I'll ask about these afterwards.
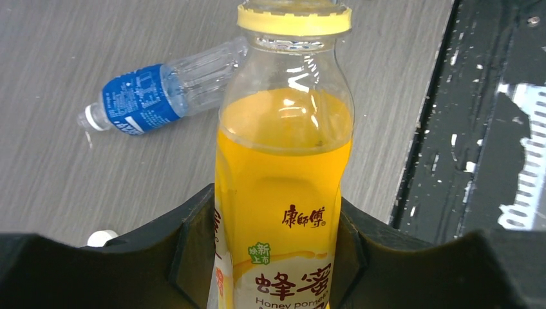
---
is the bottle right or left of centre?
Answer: left
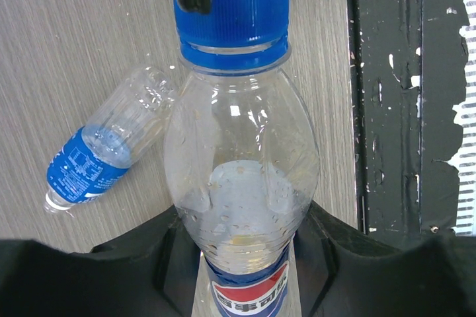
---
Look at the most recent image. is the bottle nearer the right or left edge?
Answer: left
